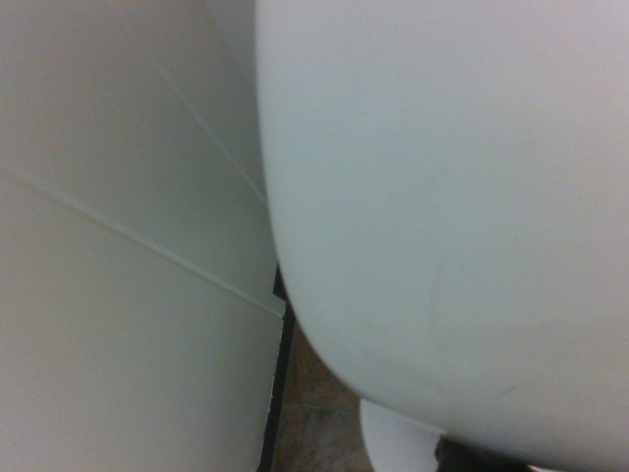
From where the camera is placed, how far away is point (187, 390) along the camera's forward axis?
0.465m

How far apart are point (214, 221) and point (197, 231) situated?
0.036 m

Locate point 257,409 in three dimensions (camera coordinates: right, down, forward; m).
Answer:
(-0.062, 0.192, 0.667)

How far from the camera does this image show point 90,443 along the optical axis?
33.7 centimetres

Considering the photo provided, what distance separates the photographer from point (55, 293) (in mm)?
293

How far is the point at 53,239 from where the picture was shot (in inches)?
11.34

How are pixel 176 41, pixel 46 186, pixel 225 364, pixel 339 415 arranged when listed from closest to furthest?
pixel 46 186 < pixel 176 41 < pixel 225 364 < pixel 339 415

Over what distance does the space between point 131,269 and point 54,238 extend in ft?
0.256

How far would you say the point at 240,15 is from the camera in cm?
43.9

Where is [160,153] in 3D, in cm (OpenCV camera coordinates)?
(-9.9, -5.4, 38.6)

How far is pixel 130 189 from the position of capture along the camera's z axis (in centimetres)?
35.3

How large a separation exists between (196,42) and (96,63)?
12.4 cm

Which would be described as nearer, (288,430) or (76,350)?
(76,350)

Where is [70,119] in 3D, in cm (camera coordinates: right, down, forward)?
(-11.9, -5.7, 29.2)

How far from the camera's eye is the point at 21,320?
0.271 metres

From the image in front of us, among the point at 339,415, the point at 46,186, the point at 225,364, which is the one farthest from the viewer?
the point at 339,415

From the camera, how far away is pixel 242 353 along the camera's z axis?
593 millimetres

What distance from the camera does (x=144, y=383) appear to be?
0.395 m

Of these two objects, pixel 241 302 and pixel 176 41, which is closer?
pixel 176 41

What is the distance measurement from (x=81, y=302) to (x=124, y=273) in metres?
0.043

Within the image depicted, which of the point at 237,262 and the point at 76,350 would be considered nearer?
the point at 76,350

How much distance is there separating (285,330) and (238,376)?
0.567ft

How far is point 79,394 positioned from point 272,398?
0.432 m
